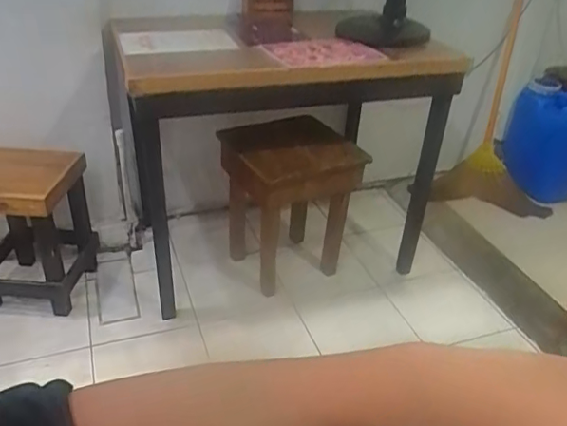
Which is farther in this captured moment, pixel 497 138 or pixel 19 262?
pixel 497 138

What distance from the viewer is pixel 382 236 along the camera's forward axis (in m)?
1.89

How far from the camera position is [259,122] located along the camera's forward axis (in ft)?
5.63

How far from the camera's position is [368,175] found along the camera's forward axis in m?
2.15

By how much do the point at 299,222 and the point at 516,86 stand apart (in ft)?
3.26

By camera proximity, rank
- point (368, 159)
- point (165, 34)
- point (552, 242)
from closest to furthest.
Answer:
point (165, 34), point (368, 159), point (552, 242)

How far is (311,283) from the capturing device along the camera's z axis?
1734mm

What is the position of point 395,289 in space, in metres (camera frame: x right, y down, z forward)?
(0.357, 0.243, 1.720)

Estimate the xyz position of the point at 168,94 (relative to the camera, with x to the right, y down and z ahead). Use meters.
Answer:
(-0.257, -0.264, 1.208)

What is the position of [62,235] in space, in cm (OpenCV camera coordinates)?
(-69.4, 7.0, 169.7)

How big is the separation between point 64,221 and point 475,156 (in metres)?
1.49

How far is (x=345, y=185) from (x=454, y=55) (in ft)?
1.58

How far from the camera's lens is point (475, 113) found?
7.042 ft

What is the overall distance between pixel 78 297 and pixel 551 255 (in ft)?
5.43

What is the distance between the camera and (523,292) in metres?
1.74

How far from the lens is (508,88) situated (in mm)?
2051

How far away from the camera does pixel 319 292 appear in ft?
5.63

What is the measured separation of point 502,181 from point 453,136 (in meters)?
0.30

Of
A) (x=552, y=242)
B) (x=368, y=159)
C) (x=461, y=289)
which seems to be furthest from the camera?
(x=552, y=242)

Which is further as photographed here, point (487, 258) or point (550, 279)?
point (550, 279)

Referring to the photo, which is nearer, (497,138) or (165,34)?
(165,34)

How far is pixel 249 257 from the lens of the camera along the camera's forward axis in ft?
5.92

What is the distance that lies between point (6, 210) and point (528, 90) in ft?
6.00
